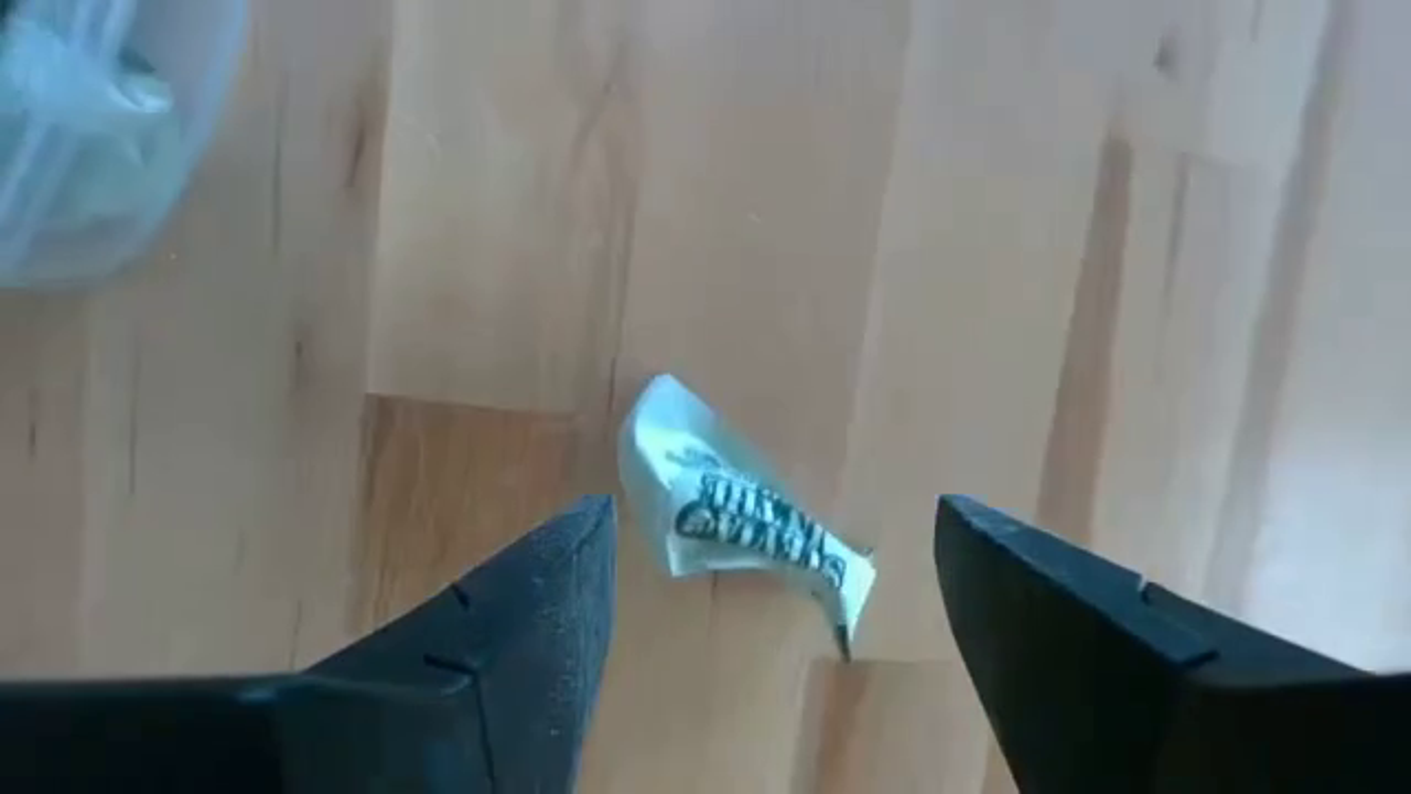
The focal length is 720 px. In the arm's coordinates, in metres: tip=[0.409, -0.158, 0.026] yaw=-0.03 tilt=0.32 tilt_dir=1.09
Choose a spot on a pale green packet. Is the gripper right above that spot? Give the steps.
Pale green packet: at (722, 519)
Where the gripper would land: (757, 495)
Offset right in the picture ~ -0.007 m
Offset up in the picture ~ -0.003 m
Picture right, in the arm's axes = (cos(yaw), sin(yaw)) = (cos(-0.03), sin(-0.03)) = (1.000, -0.030)
Picture up, in the arm's axes = (-sin(yaw), cos(yaw)) = (0.030, 1.000)
Move = offset right * picture right + offset up * picture up = -0.007 * (1.000, -0.030) + (-0.003) * (0.030, 1.000) = (-0.007, -0.003) m
Target = tip + move = (0.409, -0.158) + (-0.007, -0.003) = (0.402, -0.161) m
Length of the move = sqrt((-0.007)**2 + (-0.003)**2) = 0.008 m
Lined up (within 0.02 m)? 0.008 < 0.02, so yes
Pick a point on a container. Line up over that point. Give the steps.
Container: at (184, 34)
Where the gripper would land: (757, 495)
Offset right in the picture ~ -0.094 m
Offset up in the picture ~ 0.077 m
Picture right, in the arm's axes = (cos(yaw), sin(yaw)) = (cos(-0.03), sin(-0.03)) = (1.000, -0.030)
Picture up, in the arm's axes = (-sin(yaw), cos(yaw)) = (0.030, 1.000)
Move = offset right * picture right + offset up * picture up = -0.094 * (1.000, -0.030) + 0.077 * (0.030, 1.000) = (-0.092, 0.080) m
Target = tip + move = (0.409, -0.158) + (-0.092, 0.080) = (0.317, -0.078) m
Length of the move = sqrt((-0.092)**2 + 0.080**2) = 0.122 m
Already lined up (within 0.02 m)? 0.122 >= 0.02, so no
